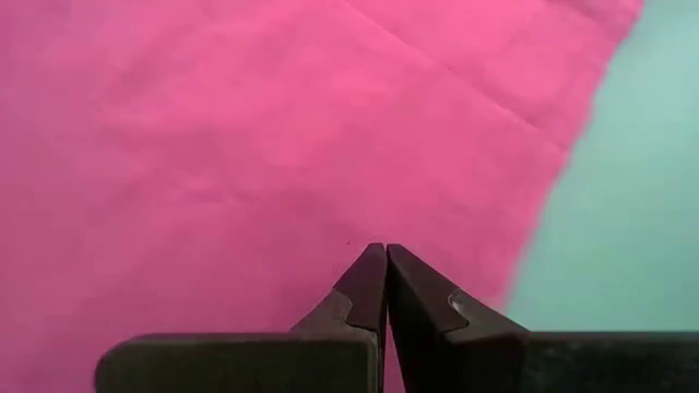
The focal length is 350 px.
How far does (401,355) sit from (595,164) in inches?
5.42

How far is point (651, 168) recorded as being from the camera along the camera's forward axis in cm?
16.7

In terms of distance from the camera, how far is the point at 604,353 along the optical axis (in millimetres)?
35

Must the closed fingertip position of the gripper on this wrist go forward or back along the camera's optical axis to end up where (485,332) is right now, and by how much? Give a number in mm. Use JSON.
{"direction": "back", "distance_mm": 52}

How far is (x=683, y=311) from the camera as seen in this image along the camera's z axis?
14.1cm

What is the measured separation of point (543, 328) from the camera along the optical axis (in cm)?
12.9

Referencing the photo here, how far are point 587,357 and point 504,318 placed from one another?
0.094 ft

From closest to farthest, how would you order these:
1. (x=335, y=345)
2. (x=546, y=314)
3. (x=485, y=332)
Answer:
(x=335, y=345) → (x=485, y=332) → (x=546, y=314)

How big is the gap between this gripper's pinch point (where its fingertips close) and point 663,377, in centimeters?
7.7

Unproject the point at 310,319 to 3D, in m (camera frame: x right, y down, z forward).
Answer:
(-0.007, 0.021, 0.063)

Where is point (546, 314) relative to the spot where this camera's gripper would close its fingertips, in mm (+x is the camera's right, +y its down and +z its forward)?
(62, 24, 20)

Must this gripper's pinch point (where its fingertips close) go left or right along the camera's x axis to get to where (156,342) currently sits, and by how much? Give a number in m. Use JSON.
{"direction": "left", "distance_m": 0.030}

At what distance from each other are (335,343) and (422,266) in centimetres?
5.6

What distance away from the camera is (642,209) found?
157 mm

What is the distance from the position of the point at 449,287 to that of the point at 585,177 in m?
0.122

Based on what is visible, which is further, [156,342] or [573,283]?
[573,283]

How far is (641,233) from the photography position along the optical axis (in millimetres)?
151

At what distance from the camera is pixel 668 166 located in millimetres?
170

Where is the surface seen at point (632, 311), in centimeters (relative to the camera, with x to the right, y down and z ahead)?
(11.0, 4.4, 13.7)

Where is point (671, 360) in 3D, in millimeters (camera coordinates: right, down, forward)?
(32, 16, 35)

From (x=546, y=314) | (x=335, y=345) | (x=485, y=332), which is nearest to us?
(x=335, y=345)

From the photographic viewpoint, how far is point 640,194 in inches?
6.29

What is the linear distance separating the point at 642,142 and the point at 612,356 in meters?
0.186

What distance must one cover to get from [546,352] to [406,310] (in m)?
0.045

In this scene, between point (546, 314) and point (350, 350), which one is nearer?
point (350, 350)

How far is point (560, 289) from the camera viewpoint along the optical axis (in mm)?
135

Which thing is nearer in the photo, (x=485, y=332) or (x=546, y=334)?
(x=546, y=334)
